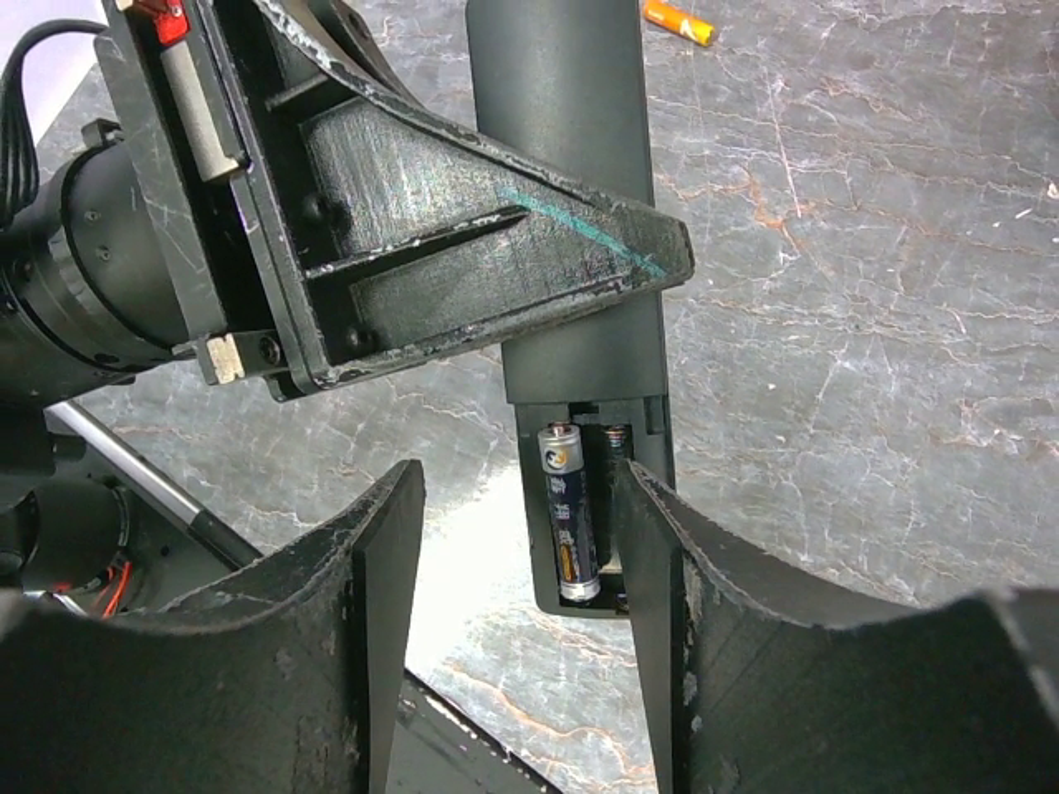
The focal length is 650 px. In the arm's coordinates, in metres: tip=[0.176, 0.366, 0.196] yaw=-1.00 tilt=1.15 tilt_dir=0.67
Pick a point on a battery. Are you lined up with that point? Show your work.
Battery: at (560, 439)
Spot straight below the gripper: (523, 480)
Gap right in the image ≈ 0.010 m
Gap up in the image ≈ 0.008 m
Image right, in the arm's axes = (cos(yaw), sin(yaw)) = (cos(-1.00), sin(-1.00)) = (0.540, -0.841)
Image up, in the arm's axes = (-sin(yaw), cos(yaw)) = (0.841, 0.540)
Move = gap right × image right + gap up × image up = 0.010 × (0.540, -0.841) + 0.008 × (0.841, 0.540) = (0.012, -0.004) m
Goal = tip + move = (0.176, 0.366) + (0.012, -0.004) = (0.188, 0.362) m
Length of the move = √(0.012² + (-0.004)²) = 0.013 m
Lined up (within 0.02 m)? 0.013 < 0.02, so yes
